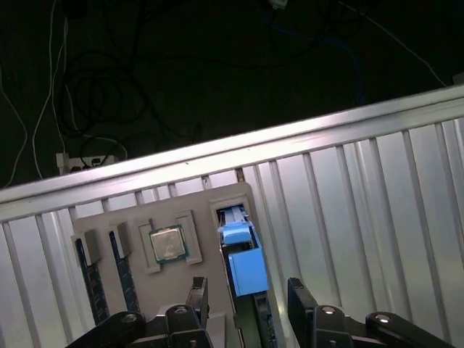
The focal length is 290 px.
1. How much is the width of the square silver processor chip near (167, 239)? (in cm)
3.3cm, roughly.
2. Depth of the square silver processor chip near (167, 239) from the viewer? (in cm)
It's 31.2cm away.
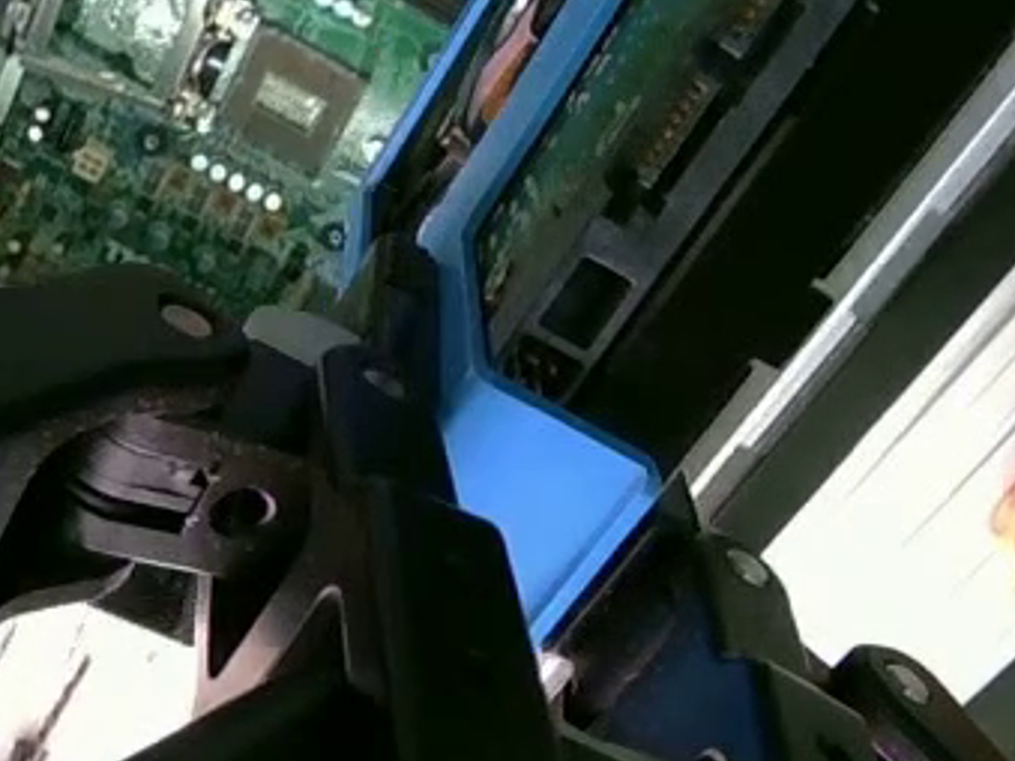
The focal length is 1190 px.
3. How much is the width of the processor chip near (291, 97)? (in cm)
4.1cm, roughly.
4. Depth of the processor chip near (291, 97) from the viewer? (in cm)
It's 41.6cm away.
